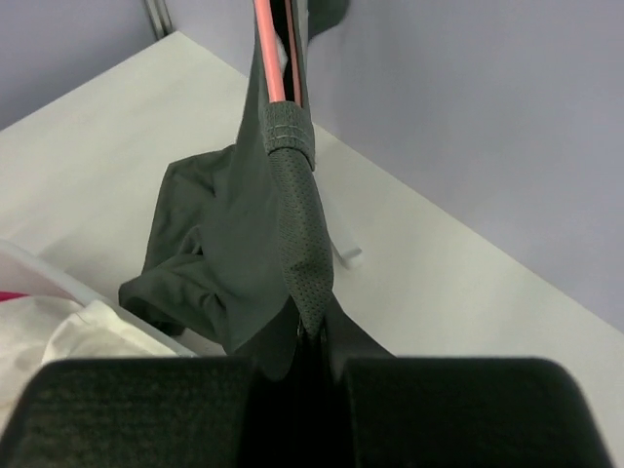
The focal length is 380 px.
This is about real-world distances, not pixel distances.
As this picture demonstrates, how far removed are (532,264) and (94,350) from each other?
530mm

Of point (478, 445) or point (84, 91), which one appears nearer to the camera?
point (478, 445)

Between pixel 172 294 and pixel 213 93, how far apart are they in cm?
38.8

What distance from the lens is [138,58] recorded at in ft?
2.26

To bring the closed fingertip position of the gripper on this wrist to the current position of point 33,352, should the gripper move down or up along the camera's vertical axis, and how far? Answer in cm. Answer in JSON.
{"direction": "down", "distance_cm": 7.5}

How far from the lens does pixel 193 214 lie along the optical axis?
20.17 inches

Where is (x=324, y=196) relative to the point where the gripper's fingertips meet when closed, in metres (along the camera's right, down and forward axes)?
(0.014, -0.079, 0.400)

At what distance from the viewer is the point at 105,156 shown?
1.913ft

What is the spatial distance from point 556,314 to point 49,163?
758 millimetres

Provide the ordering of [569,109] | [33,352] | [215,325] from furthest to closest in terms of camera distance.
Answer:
1. [215,325]
2. [569,109]
3. [33,352]

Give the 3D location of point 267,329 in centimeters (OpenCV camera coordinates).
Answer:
(-1.2, 2.3, 9.5)

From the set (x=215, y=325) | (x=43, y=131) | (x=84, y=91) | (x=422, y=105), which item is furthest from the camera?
(x=84, y=91)

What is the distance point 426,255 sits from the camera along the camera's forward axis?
53.3 cm

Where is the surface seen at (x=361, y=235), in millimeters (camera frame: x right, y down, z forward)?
(64, -4, 542)

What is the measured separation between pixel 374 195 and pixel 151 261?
12.80 inches

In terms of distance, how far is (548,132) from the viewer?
38.0 centimetres

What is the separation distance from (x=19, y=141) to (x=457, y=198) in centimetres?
66.9

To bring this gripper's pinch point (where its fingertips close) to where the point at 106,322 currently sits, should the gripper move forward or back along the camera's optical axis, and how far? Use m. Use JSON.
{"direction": "forward", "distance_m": 0.193}

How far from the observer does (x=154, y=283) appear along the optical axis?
42.9cm

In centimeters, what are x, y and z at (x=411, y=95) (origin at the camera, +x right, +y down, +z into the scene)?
(11.7, -17.4, 46.2)

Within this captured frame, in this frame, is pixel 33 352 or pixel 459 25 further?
pixel 459 25

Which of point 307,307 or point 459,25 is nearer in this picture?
point 307,307

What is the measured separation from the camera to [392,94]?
18.97 inches

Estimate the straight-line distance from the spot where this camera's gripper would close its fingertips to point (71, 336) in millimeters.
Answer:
282

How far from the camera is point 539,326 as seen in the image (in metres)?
0.49

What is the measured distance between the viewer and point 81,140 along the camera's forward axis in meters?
0.59

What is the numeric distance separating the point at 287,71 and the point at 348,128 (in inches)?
19.26
